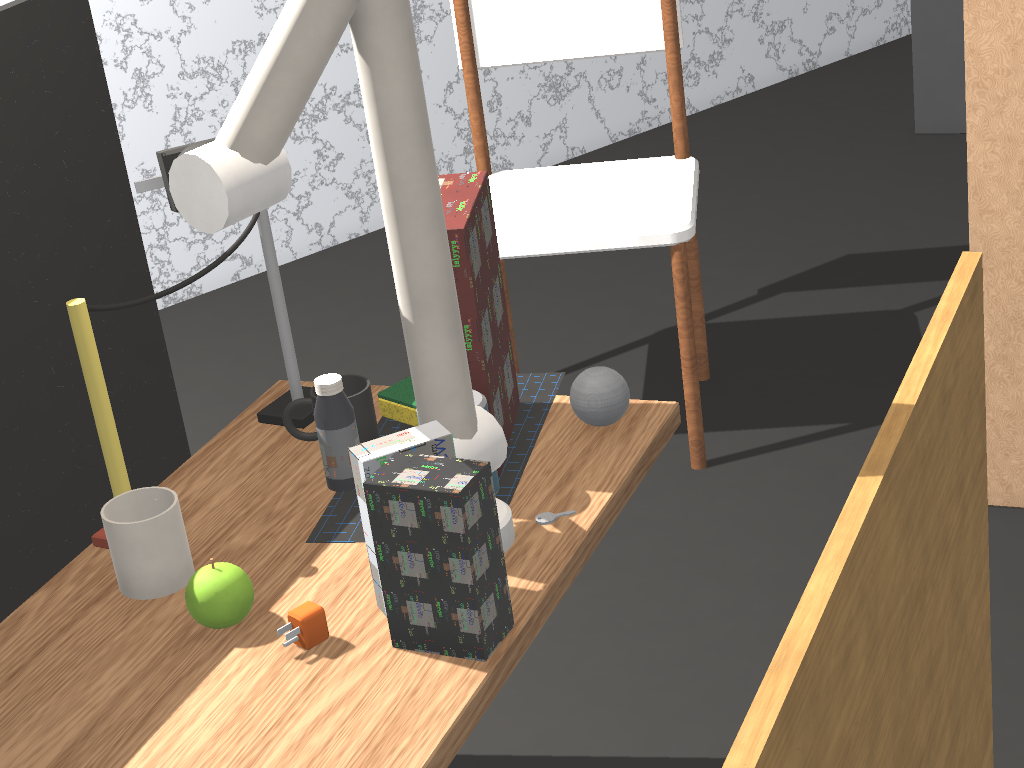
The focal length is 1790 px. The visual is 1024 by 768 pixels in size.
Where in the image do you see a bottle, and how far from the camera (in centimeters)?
[335, 431], 192.3 centimeters

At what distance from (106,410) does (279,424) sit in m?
0.313

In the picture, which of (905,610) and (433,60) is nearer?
(905,610)

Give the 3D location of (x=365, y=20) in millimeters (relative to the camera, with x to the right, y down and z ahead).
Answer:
(-128, -318, 1567)

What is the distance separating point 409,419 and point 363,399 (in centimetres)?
9.0

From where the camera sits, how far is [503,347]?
201.5 cm

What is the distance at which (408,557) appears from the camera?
62.79 inches

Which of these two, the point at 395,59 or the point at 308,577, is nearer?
the point at 395,59

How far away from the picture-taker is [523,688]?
265.1 centimetres

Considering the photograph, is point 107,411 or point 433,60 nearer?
point 107,411

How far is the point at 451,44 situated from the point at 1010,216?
2220 mm

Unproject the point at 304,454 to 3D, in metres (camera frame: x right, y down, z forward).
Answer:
(-0.238, 0.081, 2.052)

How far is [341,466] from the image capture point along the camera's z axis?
6.365 feet

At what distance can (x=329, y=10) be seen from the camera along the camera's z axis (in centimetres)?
154.0

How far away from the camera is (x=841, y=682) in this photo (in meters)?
1.336

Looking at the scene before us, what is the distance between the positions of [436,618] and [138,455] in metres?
0.791

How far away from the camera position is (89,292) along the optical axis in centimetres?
216.9

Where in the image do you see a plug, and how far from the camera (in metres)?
(305, 626), 1.652 metres

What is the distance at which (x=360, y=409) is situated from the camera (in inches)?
79.03
